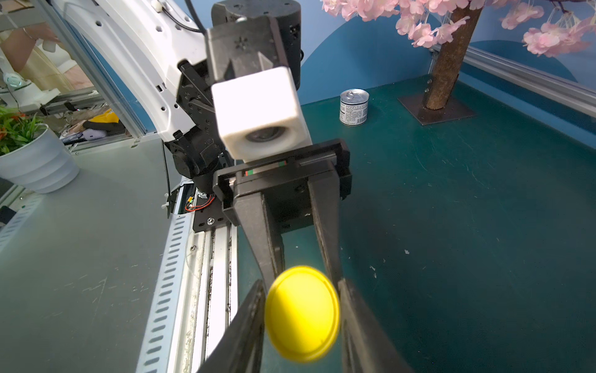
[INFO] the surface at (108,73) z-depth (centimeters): 53.5
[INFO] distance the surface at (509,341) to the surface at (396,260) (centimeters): 13.6
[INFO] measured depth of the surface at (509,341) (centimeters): 24.4
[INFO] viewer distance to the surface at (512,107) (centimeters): 54.3
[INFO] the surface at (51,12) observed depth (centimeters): 43.1
